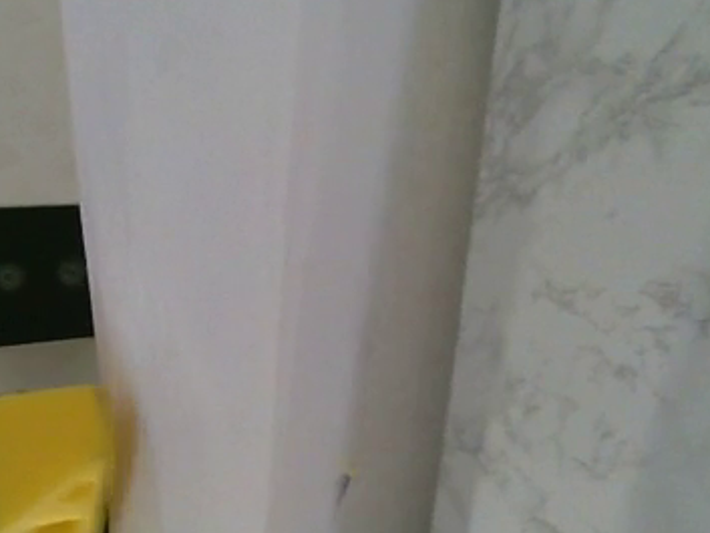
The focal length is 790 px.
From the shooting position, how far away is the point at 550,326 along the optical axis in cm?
60.7

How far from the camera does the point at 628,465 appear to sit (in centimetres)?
48.8

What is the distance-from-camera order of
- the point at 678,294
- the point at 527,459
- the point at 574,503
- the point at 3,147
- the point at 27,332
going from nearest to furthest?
1. the point at 27,332
2. the point at 678,294
3. the point at 574,503
4. the point at 527,459
5. the point at 3,147

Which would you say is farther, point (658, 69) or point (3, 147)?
point (3, 147)

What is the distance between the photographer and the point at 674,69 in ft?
1.70

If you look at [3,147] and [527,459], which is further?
[3,147]

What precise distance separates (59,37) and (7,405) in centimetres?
66.2

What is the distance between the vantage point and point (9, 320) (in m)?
0.21

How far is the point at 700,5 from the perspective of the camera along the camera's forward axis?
503mm

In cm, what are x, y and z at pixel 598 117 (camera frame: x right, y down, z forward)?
(16.9, -10.3, 59.5)

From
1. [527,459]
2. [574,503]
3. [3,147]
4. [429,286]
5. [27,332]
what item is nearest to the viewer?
[27,332]

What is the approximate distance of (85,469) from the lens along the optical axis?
0.14m

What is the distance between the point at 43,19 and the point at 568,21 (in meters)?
0.46

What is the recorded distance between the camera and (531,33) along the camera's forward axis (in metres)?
0.72

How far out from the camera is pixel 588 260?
0.57 metres

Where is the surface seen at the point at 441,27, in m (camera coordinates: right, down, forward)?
(0.084, -0.239, 0.842)

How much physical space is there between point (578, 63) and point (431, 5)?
0.25 meters

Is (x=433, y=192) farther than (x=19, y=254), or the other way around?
(x=433, y=192)

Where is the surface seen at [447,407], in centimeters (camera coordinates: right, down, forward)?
(9.1, 14.3, 80.4)

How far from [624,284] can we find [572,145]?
13.9 centimetres

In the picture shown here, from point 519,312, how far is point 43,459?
0.55 meters

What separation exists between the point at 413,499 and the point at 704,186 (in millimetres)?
442

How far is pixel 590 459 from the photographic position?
1.723ft
